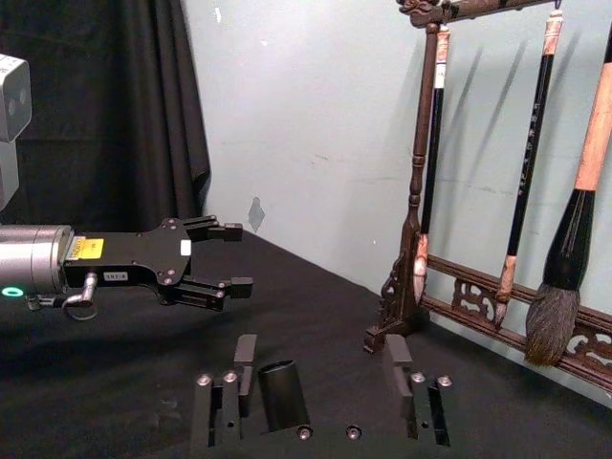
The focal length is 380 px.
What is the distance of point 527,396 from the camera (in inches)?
13.45

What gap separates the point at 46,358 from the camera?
0.389m

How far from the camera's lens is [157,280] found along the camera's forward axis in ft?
0.990

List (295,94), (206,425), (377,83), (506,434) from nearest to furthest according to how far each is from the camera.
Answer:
(206,425), (506,434), (377,83), (295,94)

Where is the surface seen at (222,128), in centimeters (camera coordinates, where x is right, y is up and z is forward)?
(-18.6, 23.1, 85.9)

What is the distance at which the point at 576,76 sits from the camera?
311mm

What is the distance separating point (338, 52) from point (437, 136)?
25.9 cm

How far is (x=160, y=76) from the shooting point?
86.9cm

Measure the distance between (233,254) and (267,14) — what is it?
0.426m

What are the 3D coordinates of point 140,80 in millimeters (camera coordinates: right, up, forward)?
(-369, 336, 843)

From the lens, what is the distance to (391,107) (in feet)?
1.550

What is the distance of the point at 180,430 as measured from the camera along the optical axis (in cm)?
30.0

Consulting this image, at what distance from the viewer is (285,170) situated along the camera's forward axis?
68.5 cm

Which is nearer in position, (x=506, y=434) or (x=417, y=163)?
(x=506, y=434)

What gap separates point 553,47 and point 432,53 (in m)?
0.099

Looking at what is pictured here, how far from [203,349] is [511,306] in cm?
31.5

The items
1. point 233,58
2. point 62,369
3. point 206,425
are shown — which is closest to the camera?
point 206,425

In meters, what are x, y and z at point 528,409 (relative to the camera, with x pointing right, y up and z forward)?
(0.196, -0.157, 0.325)

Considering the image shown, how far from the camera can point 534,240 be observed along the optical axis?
0.359 m

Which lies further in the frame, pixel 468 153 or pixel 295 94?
pixel 295 94

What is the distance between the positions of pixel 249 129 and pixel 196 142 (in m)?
0.220

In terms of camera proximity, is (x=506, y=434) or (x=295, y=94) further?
(x=295, y=94)

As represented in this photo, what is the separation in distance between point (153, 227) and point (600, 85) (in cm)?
88.9
